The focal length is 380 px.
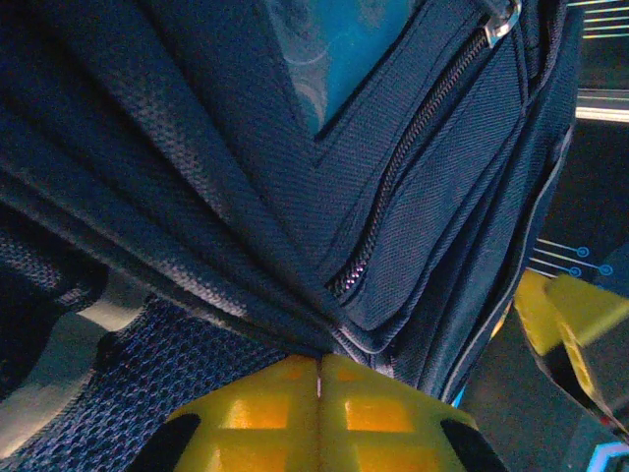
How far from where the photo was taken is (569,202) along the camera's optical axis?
0.678m

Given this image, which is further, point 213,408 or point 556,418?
point 556,418

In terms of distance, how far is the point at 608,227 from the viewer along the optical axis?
2.093ft

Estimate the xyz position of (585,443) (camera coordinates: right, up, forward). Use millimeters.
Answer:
(436, -335, 609)

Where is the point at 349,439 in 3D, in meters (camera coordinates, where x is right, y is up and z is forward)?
(0.005, -0.031, 0.058)

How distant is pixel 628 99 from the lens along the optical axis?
0.620 m

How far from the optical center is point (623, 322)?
19.1 centimetres

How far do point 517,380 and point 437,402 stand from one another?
0.737m

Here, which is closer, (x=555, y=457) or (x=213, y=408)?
(x=213, y=408)

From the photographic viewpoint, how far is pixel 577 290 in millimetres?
211

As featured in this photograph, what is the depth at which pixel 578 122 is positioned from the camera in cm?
69.0

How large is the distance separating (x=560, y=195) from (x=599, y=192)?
56 mm

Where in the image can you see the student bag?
(295,197)

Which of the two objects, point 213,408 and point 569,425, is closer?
point 213,408

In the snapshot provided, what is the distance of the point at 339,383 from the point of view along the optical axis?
0.074 m

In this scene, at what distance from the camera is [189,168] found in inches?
2.64

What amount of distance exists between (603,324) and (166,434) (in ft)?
0.719

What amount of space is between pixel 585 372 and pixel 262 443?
0.210 m
